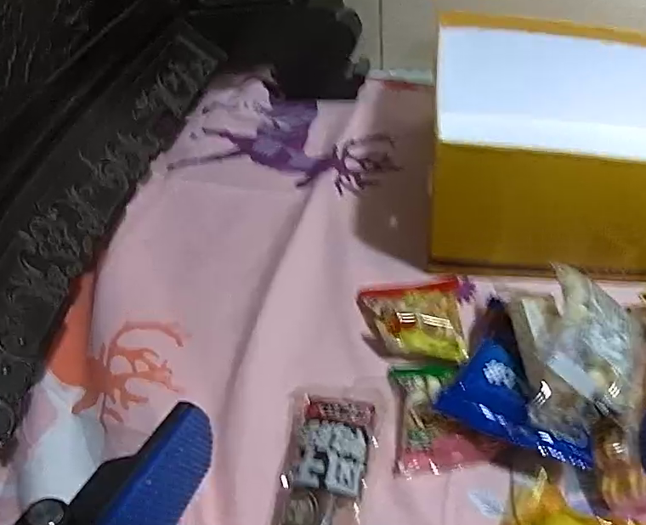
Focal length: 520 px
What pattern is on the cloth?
purple and orange antlered deer
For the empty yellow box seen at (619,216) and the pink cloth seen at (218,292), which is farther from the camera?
The pink cloth.
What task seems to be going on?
packing small packets into a box
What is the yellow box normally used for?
It is used for holding or storing things.
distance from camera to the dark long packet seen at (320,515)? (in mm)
259 millimeters.
